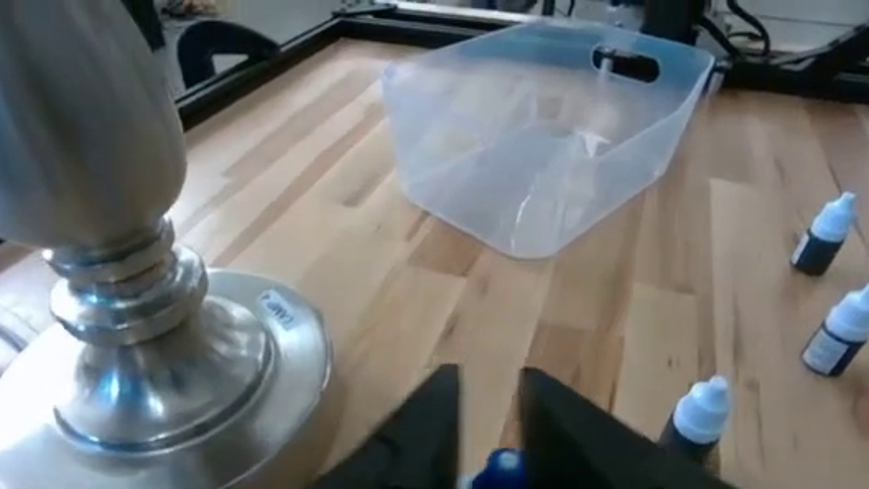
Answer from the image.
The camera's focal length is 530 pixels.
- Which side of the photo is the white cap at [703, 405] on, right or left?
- right
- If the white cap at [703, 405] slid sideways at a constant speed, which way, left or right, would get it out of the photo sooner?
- right
